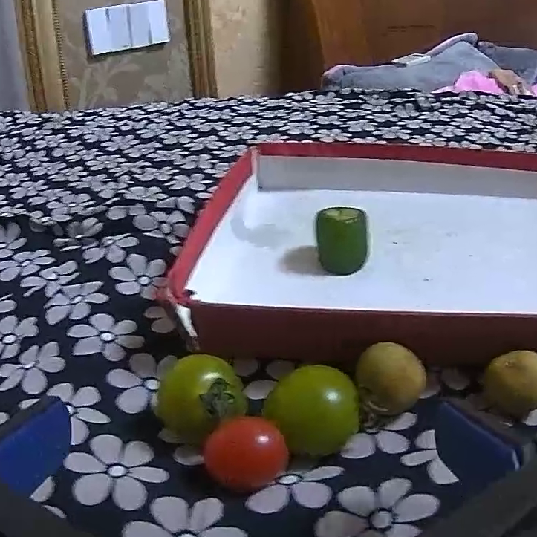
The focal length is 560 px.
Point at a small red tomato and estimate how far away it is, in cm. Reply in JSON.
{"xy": [247, 451], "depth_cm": 17.0}
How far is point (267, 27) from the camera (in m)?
1.227
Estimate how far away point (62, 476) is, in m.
0.177
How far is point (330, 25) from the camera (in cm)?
119.6
